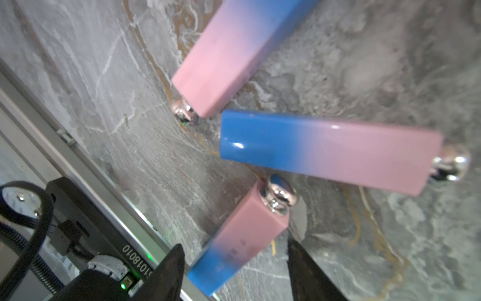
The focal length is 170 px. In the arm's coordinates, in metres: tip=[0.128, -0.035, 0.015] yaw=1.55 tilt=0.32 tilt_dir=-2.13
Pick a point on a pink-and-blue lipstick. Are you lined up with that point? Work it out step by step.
Pink-and-blue lipstick: at (247, 224)
Going straight down, the gripper lands at: (236, 249)
Gap right in the picture ≈ 0.007 m
Gap up in the picture ≈ 0.026 m
Picture right, in the arm's axes = (cos(yaw), sin(yaw)) = (cos(1.55), sin(1.55)) = (0.021, 1.000)
Picture up, in the arm's axes = (-sin(yaw), cos(yaw)) = (-1.000, 0.021)
Move = gap right · picture right + gap up · picture up = 0.007 · (0.021, 1.000) + 0.026 · (-1.000, 0.021) = (-0.026, 0.008) m
Goal = tip + move = (0.128, -0.035) + (-0.026, 0.008) = (0.102, -0.027) m
Distance to move = √((-0.026)² + 0.008²) = 0.027 m
Lined up (within 0.02 m)? 0.027 ≥ 0.02, so no
